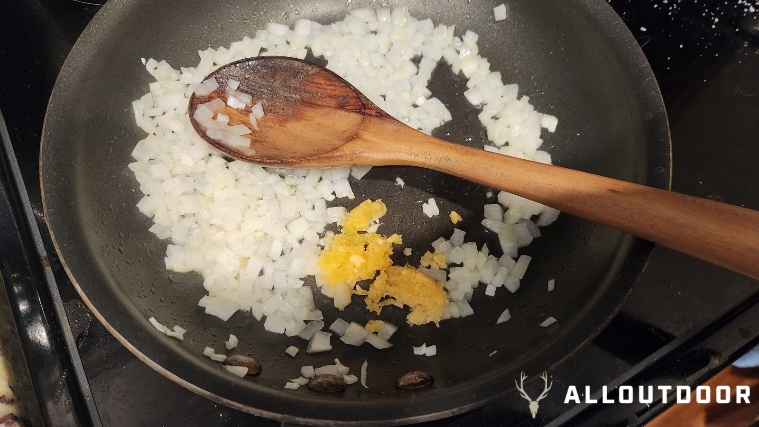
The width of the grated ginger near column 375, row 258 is 4.5 cm.
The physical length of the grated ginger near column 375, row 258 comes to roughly 6.5 cm.
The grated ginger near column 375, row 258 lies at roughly 25.7 cm from the camera.
